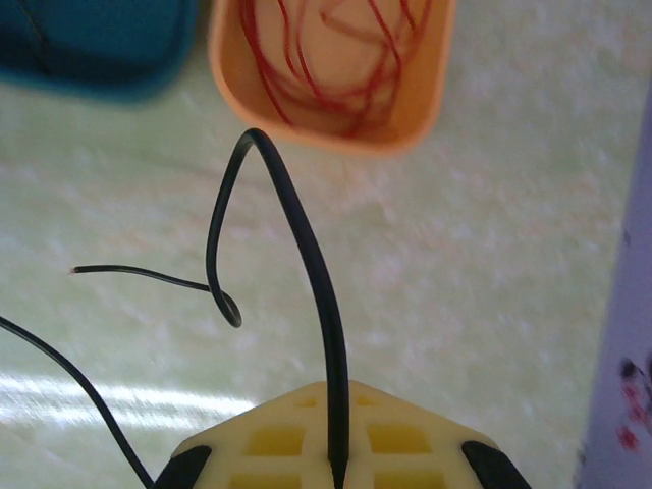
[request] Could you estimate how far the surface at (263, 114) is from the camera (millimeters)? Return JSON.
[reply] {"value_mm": 316}
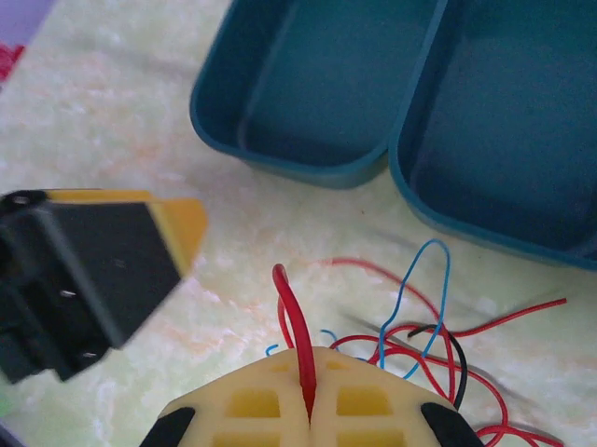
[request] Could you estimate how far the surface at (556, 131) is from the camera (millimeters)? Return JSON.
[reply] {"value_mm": 262}
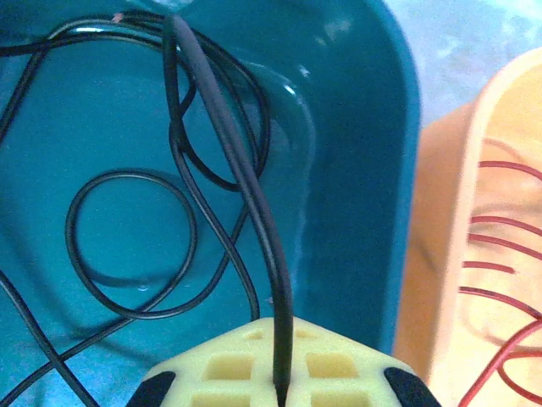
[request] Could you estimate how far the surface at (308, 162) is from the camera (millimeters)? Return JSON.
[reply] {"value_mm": 159}
